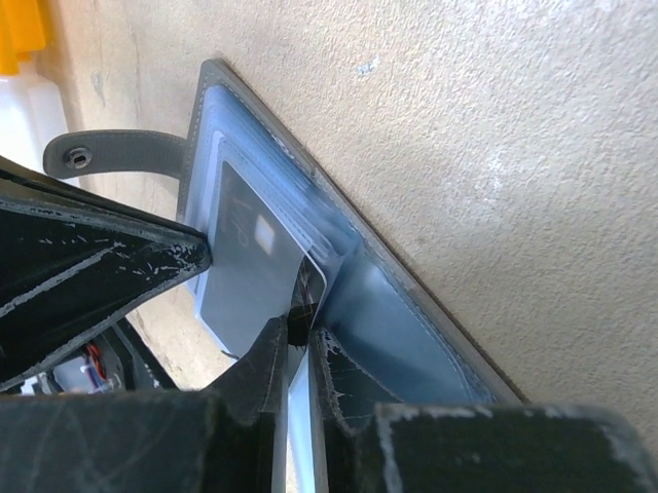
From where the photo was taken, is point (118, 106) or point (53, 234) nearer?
point (53, 234)

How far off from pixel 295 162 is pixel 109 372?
1.123 feet

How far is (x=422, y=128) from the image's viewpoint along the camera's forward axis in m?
0.102

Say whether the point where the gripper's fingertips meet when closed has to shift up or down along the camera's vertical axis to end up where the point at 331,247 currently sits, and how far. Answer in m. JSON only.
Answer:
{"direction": "up", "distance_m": 0.028}

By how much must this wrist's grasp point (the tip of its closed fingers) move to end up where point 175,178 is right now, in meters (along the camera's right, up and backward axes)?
(-0.058, 0.058, -0.045)

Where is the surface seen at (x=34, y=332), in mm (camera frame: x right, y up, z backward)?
(-95, -28, -138)

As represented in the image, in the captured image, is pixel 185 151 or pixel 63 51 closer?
pixel 185 151

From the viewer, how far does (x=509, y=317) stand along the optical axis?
10.1 centimetres

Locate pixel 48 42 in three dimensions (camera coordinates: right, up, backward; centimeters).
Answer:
(-17.7, 12.9, -27.1)

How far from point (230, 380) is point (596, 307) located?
72 millimetres

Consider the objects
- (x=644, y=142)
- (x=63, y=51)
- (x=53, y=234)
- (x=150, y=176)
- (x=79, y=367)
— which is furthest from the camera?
(x=79, y=367)

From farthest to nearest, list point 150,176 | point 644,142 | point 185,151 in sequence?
point 150,176 → point 185,151 → point 644,142

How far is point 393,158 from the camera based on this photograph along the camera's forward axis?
0.363 ft

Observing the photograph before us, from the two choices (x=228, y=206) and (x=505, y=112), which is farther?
(x=228, y=206)

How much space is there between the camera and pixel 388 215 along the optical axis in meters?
0.117

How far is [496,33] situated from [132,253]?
0.412 ft

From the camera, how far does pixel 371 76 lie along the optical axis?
108mm

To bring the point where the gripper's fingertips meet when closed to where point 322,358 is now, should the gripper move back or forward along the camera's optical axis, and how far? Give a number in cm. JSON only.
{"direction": "back", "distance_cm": 4.6}

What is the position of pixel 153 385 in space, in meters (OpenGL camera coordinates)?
(-0.134, -0.106, -0.331)

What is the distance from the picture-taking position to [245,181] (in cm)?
14.1

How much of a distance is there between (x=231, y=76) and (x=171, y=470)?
13.4cm

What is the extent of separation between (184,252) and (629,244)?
13.3cm

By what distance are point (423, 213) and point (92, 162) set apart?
0.410ft

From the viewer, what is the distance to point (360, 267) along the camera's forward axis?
4.81 inches

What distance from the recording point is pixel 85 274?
14.3cm

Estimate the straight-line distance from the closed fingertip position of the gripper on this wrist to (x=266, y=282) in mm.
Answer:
20

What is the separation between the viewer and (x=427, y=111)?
10.0 cm
